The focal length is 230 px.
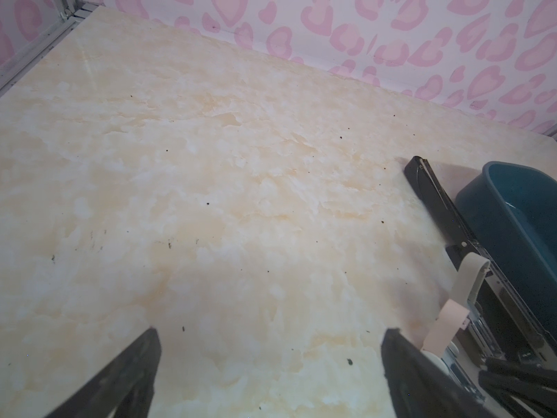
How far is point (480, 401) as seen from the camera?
8.76 inches

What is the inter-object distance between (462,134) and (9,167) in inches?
29.31

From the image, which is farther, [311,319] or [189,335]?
[311,319]

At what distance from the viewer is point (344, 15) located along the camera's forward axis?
1.535 ft

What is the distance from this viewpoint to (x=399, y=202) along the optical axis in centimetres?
35.6

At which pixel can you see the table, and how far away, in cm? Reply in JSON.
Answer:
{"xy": [196, 163], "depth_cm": 29.2}

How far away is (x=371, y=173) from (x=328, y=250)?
0.534 feet

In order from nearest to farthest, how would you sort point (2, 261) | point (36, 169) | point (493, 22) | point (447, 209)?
point (2, 261) → point (36, 169) → point (447, 209) → point (493, 22)

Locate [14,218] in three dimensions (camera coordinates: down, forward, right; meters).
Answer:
(0.008, 0.203, -0.243)

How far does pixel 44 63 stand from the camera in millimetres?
309

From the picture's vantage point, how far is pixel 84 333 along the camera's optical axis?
0.178m

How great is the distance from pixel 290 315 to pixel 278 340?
2.4 cm

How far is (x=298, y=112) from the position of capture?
1.331 ft

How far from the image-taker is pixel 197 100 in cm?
35.4

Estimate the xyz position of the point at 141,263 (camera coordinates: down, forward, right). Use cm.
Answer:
(4.8, 21.5, -12.9)

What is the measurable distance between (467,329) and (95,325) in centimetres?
36.4

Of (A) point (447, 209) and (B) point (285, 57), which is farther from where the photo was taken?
(B) point (285, 57)

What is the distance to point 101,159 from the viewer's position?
0.848 feet
